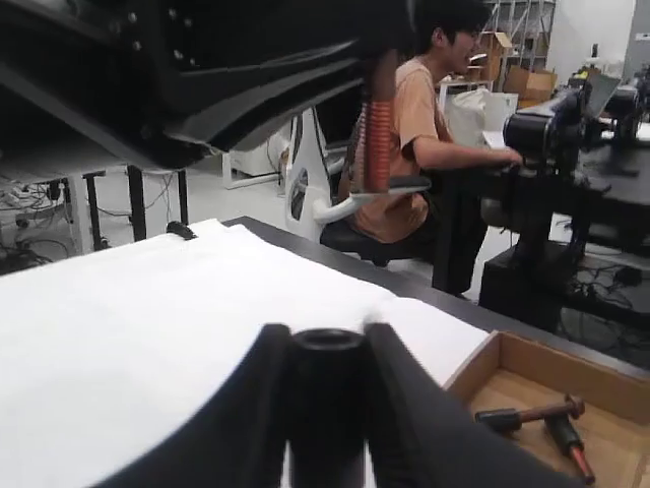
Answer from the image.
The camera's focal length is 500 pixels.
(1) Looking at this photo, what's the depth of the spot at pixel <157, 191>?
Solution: 327.8 centimeters.
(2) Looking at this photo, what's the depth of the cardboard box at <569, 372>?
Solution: 48.6 centimeters.
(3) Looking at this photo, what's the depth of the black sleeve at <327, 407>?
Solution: 10.6 centimeters.
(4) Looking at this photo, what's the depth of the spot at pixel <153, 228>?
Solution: 275.6 centimeters.
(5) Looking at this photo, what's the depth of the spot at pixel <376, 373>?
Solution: 9.7 centimeters.
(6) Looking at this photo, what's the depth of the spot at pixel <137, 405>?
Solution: 45.0 centimeters.
